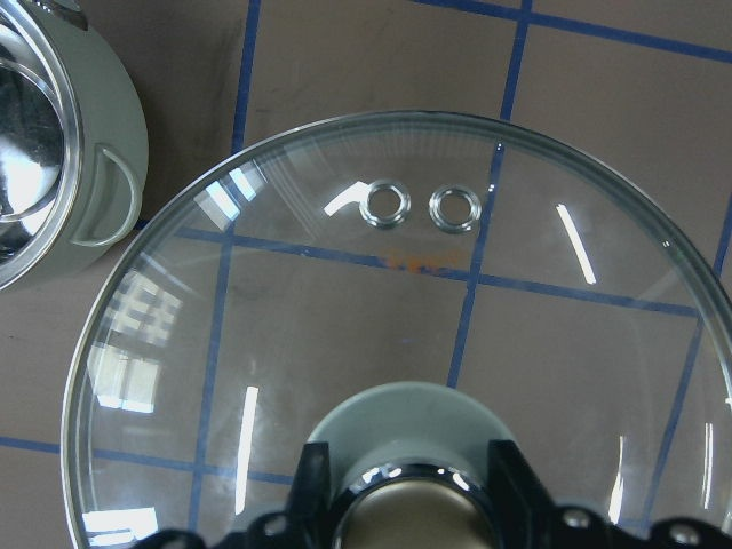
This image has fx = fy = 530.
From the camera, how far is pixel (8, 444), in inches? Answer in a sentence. The distance between the lens and pixel (8, 444) is 20.5 inches.
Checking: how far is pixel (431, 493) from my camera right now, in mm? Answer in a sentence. Relative to the camera, pixel (431, 493) sits at a depth of 124 millimeters.
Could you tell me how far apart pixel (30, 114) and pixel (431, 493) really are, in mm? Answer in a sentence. Pixel (30, 114) and pixel (431, 493) sit about 449 millimeters from each other.
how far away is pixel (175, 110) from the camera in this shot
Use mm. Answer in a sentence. Relative to the camera, pixel (175, 110) sits at a depth of 471 millimeters.
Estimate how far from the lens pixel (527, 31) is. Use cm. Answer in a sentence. The camera sees pixel (527, 31) at a depth of 46.7 centimeters.
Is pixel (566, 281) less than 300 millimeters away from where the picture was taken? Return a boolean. false
